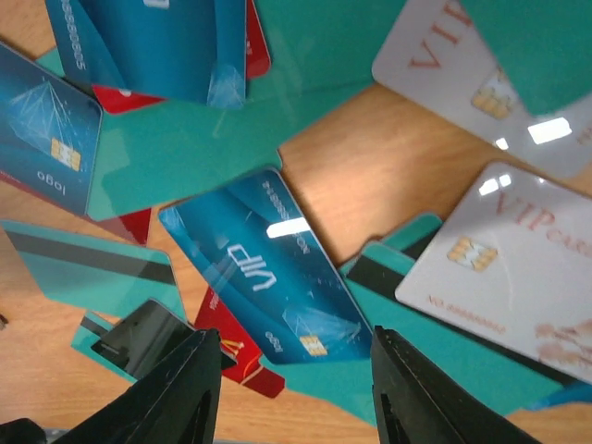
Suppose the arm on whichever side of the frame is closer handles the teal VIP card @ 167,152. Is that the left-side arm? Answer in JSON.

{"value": "yes"}

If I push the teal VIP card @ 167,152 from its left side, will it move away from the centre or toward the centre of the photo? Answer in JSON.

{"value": "toward the centre"}

